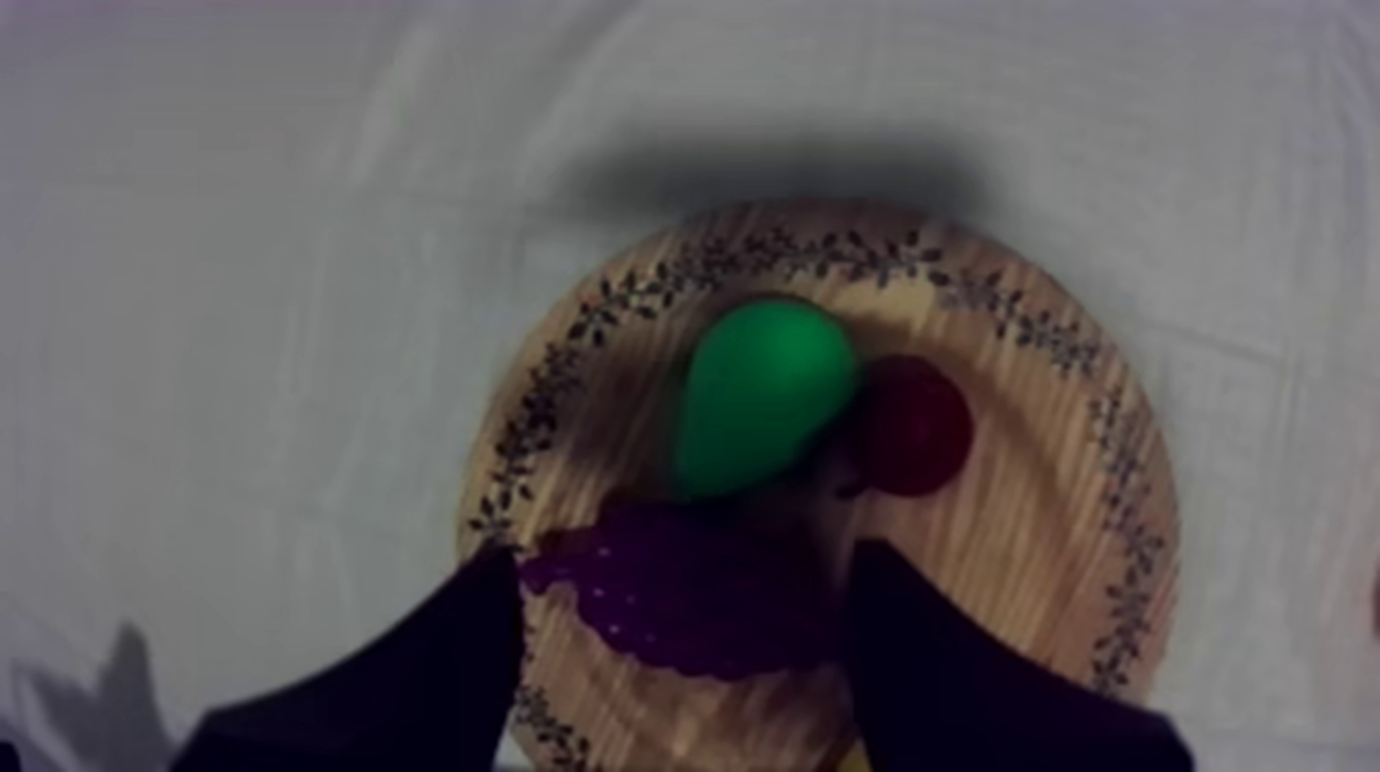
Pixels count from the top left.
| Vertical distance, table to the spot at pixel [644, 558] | 4.6 centimeters. |
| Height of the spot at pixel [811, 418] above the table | 5.3 centimeters. |
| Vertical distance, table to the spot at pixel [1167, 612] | 1.5 centimeters. |
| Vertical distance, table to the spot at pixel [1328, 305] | 0.0 centimeters. |
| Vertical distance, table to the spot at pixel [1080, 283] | 0.0 centimeters. |
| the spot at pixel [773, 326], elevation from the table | 5.4 centimeters. |
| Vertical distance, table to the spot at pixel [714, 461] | 4.4 centimeters. |
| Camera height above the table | 32.7 centimeters. |
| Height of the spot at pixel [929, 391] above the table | 4.3 centimeters. |
